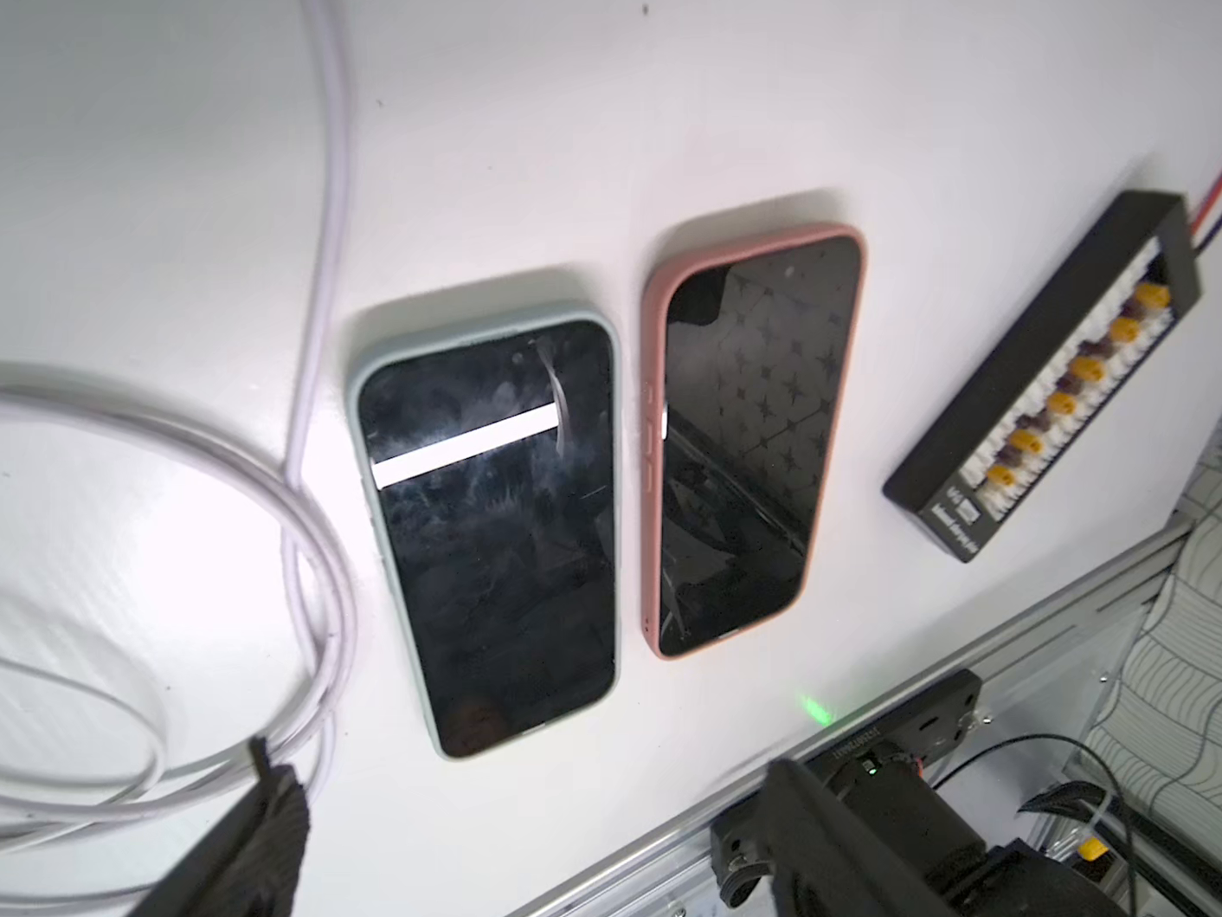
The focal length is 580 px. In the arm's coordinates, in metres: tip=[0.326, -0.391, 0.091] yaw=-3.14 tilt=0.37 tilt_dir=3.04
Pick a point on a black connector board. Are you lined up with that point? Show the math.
Black connector board: at (1125, 288)
Spot straight below the gripper: (436, 530)
Error right in the picture ≈ 0.256 m
Error up in the picture ≈ 0.041 m
Picture right, in the arm's axes = (cos(yaw), sin(yaw)) = (cos(-3.14), sin(-3.14)) = (-1.000, -0.002)
Picture up, in the arm's axes = (-sin(yaw), cos(yaw)) = (0.002, -1.000)
Move = error right × picture right + error up × picture up = 0.256 × (-1.000, -0.002) + 0.041 × (0.002, -1.000) = (-0.256, -0.042) m
Goal = tip + move = (0.326, -0.391) + (-0.256, -0.042) = (0.070, -0.433) m
Length of the move = √((-0.256)² + (-0.042)²) = 0.259 m
Lined up (within 0.02 m)? 0.259 ≥ 0.02, so no
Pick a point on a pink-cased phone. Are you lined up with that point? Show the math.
Pink-cased phone: at (732, 252)
Spot straight below the gripper: (436, 530)
Error right in the picture ≈ 0.084 m
Error up in the picture ≈ 0.062 m
Picture right, in the arm's axes = (cos(yaw), sin(yaw)) = (cos(-3.14), sin(-3.14)) = (-1.000, -0.002)
Picture up, in the arm's axes = (-sin(yaw), cos(yaw)) = (0.002, -1.000)
Move = error right × picture right + error up × picture up = 0.084 × (-1.000, -0.002) + 0.062 × (0.002, -1.000) = (-0.084, -0.062) m
Goal = tip + move = (0.326, -0.391) + (-0.084, -0.062) = (0.242, -0.453) m
Length of the move = √((-0.084)² + (-0.062)²) = 0.104 m
Lined up (within 0.02 m)? 0.104 ≥ 0.02, so no
